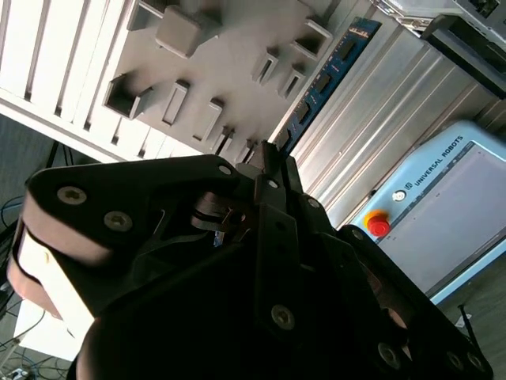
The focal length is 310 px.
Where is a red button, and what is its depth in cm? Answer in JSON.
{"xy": [378, 226], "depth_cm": 42.9}
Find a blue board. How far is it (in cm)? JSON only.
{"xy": [360, 32], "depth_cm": 14.0}
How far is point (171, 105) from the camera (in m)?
0.39
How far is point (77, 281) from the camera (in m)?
0.07
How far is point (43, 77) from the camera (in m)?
0.39
